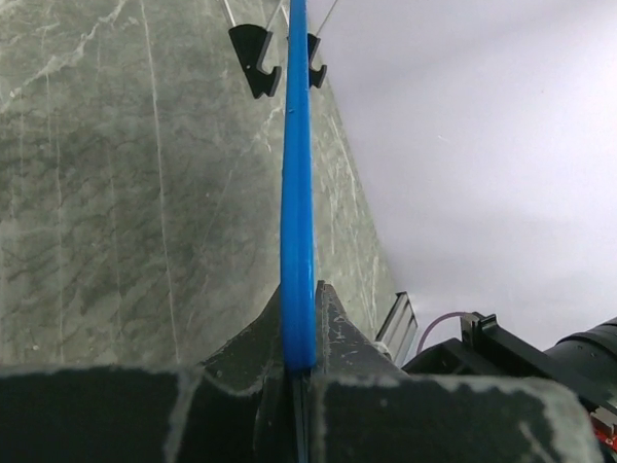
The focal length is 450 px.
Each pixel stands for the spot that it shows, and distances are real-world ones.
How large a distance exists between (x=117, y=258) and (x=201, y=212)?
0.089 m

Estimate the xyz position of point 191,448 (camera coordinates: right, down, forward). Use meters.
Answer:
(-0.009, 0.017, 0.036)

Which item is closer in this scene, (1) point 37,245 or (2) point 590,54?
(1) point 37,245

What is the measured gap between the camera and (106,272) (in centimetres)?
26.1

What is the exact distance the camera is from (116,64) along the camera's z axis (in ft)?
1.009

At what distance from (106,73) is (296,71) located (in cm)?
22.9

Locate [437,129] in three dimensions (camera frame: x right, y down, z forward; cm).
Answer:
(20.2, -15.9, 68.5)

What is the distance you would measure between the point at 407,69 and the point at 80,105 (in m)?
0.531

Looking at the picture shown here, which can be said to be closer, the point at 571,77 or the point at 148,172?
the point at 148,172

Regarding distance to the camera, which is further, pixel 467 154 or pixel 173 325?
pixel 467 154

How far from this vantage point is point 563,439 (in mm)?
30

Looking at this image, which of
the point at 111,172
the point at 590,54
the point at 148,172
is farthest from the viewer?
the point at 590,54

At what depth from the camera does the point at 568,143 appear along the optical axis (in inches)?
24.22

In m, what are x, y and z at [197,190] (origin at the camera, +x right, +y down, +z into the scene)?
(-0.085, -0.031, 0.351)

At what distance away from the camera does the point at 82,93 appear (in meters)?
0.277

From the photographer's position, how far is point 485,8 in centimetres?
61.8

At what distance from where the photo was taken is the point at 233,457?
5.0 cm

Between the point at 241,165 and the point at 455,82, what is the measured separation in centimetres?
40.7

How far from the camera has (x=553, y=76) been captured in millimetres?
603

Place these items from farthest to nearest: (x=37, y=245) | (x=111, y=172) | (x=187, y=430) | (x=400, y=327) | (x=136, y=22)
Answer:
(x=400, y=327) > (x=136, y=22) > (x=111, y=172) > (x=37, y=245) > (x=187, y=430)

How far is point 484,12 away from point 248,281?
52.2 cm

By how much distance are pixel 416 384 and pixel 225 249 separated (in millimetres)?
339

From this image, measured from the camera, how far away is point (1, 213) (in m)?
0.218
